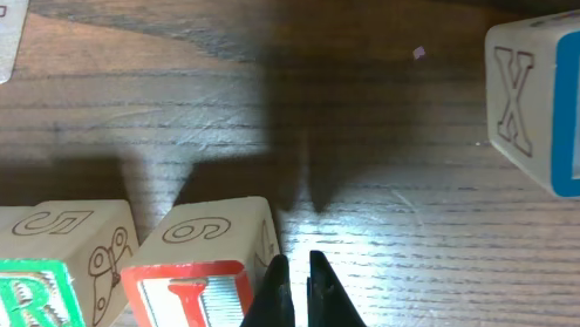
Say which is nearer to the lens: the point at (265, 321) or the point at (174, 4).
Answer: the point at (265, 321)
Where along the depth axis is the point at (66, 229), counting from the camera? Use cm. No need to be exact.
Answer: 10 cm
how far away is the point at (36, 226) from the camera in this shot
Use cm. No need to be exact.
Answer: 10 cm
Work out how far the point at (293, 90) is from the camera's viewpoint. Use cm. No need to be exact.
Answer: 10 cm
Give me the depth of the point at (325, 32). Use cm. No need to be exact.
Answer: 9 cm
How much is the distance from the point at (325, 32) to the point at (36, 226)? Use cm. No need to be exact.
Answer: 9 cm
How far back from the lens is the point at (131, 40)? Use cm. No need to be exact.
Answer: 10 cm
